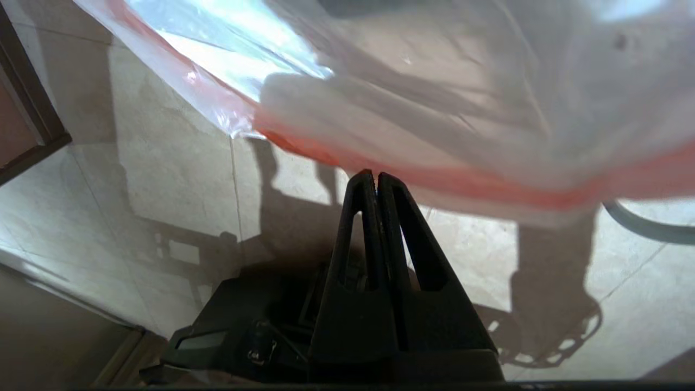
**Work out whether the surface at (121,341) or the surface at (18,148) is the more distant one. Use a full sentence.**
Of the pair the surface at (121,341) and the surface at (18,148), the one farther out is the surface at (121,341).

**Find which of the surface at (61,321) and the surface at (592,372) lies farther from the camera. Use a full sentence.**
From the camera's viewpoint, the farther of the surface at (61,321) and the surface at (592,372) is the surface at (61,321).

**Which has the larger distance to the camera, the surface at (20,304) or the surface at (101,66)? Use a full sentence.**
In terms of distance to the camera, between the surface at (20,304) and the surface at (101,66) the larger belongs to the surface at (20,304).

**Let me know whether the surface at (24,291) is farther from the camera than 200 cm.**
no

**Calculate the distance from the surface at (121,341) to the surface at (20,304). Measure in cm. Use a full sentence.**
Measured in 3D, the distance from the surface at (121,341) to the surface at (20,304) is 27.1 cm.

